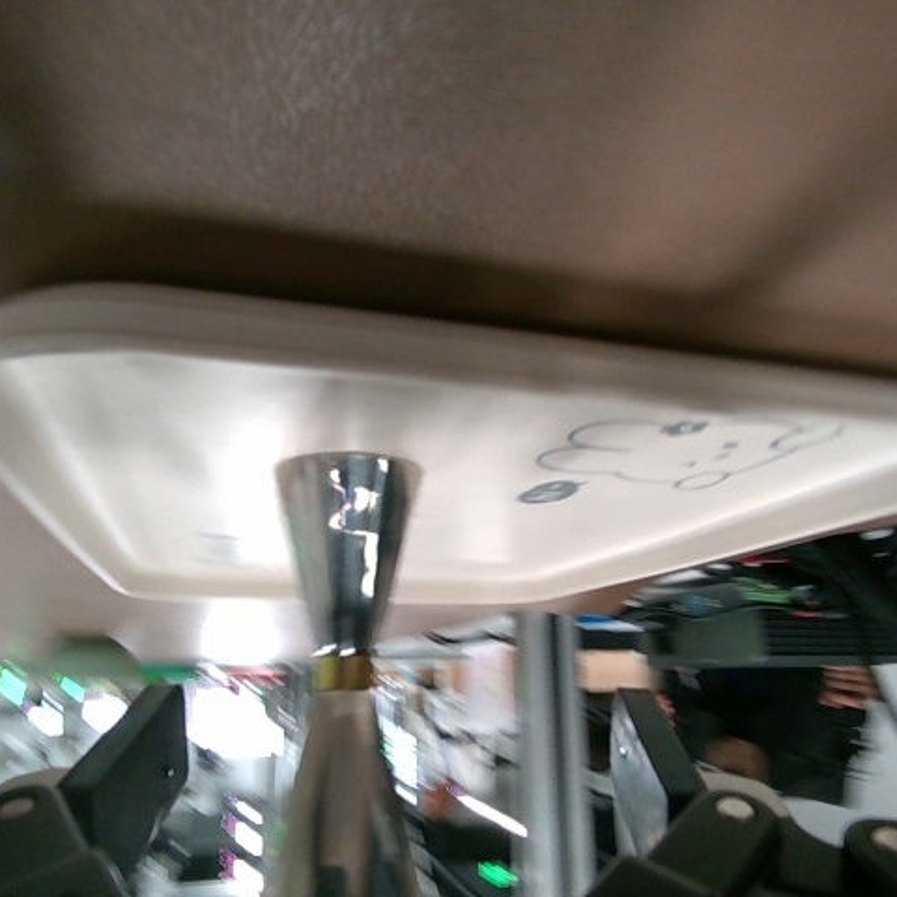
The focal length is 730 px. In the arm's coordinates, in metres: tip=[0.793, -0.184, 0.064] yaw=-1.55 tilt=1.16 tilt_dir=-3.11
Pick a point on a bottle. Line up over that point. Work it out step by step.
Bottle: at (342, 619)
Going straight down, the gripper lands at: (394, 453)
Gap right in the picture ≈ -0.017 m
Gap up in the picture ≈ -0.028 m
Picture right, in the arm's axes = (cos(yaw), sin(yaw)) = (cos(-1.55), sin(-1.55)) = (0.021, -1.000)
Picture up, in the arm's axes = (-sin(yaw), cos(yaw)) = (1.000, 0.021)
Move = gap right × picture right + gap up × picture up = -0.017 × (0.021, -1.000) + (-0.028) × (1.000, 0.021) = (-0.028, 0.016) m
New position = tip + move = (0.793, -0.184) + (-0.028, 0.016) = (0.765, -0.168) m
Distance to move = √((-0.028)² + 0.016²) = 0.032 m
Already lined up (within 0.02 m)? 0.032 ≥ 0.02, so no
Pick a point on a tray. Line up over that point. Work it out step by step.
Tray: at (739, 542)
Going straight down, the gripper lands at: (394, 453)
Gap right in the picture ≈ 0.114 m
Gap up in the picture ≈ -0.071 m
Picture right, in the arm's axes = (cos(yaw), sin(yaw)) = (cos(-1.55), sin(-1.55)) = (0.021, -1.000)
Picture up, in the arm's axes = (-sin(yaw), cos(yaw)) = (1.000, 0.021)
Move = gap right × picture right + gap up × picture up = 0.114 × (0.021, -1.000) + (-0.071) × (1.000, 0.021) = (-0.069, -0.115) m
New position = tip + move = (0.793, -0.184) + (-0.069, -0.115) = (0.724, -0.299) m
Distance to move = √((-0.069)² + (-0.115)²) = 0.134 m
Already lined up (within 0.02 m)? 0.134 ≥ 0.02, so no
